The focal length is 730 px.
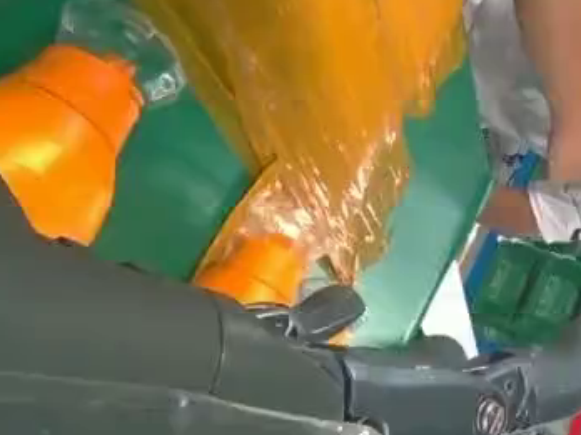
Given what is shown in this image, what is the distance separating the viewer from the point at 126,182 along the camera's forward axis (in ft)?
1.430

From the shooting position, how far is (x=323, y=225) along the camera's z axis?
0.651 meters

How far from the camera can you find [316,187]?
62.0cm

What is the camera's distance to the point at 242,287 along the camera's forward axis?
1.619 feet

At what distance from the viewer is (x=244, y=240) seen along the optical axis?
53.2 cm

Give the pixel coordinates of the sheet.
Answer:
[294, 5]

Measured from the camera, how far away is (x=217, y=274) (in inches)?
19.90
